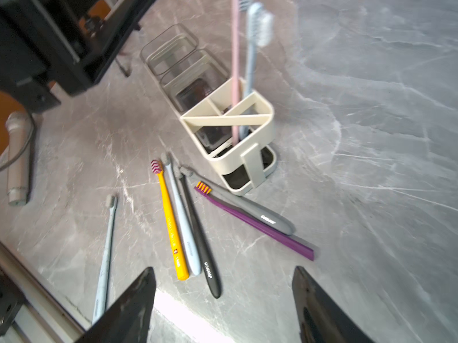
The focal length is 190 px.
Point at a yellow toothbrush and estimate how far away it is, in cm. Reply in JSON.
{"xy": [179, 259], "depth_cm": 26.1}
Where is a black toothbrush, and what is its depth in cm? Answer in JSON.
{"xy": [205, 257], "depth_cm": 25.4}
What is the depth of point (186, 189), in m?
0.30
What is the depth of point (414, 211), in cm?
21.8
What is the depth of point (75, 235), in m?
0.33
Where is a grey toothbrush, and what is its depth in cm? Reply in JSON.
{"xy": [261, 213], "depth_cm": 25.8}
